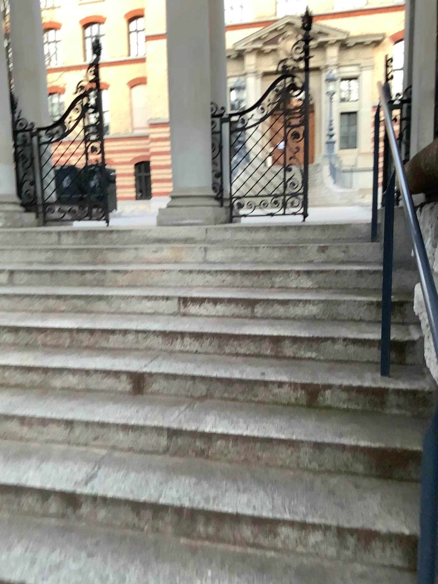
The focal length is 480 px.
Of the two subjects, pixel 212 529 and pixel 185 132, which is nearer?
pixel 212 529

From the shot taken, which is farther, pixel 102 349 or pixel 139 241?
pixel 139 241

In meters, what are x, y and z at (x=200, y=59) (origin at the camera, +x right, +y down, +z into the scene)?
(-0.16, -2.08, 4.46)

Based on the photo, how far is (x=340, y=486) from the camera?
1.88 m

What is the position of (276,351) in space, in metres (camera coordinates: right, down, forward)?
(0.32, 0.36, 2.65)

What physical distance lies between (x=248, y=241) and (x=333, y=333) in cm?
126

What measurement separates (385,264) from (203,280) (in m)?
1.26

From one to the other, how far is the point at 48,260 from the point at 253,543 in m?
2.86

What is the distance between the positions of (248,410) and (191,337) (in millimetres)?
683

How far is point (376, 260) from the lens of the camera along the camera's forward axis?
11.0ft

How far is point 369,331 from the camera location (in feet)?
8.91

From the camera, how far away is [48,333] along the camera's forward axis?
9.78 ft

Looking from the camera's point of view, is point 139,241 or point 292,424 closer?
point 292,424

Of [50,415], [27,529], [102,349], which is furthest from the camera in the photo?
[102,349]

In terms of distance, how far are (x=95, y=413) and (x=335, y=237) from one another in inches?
88.1

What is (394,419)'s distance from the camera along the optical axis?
7.07ft

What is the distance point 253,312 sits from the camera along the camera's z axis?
3.03 metres

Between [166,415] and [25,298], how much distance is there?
170cm

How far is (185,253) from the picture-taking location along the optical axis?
3729 millimetres

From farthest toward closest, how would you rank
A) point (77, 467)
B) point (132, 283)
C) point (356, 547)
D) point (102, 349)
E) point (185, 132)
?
point (185, 132)
point (132, 283)
point (102, 349)
point (77, 467)
point (356, 547)

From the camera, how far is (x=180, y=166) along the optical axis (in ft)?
14.8

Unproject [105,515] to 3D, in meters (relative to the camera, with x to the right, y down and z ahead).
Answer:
(-0.44, 0.89, 1.88)

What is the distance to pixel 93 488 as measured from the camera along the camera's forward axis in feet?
6.48
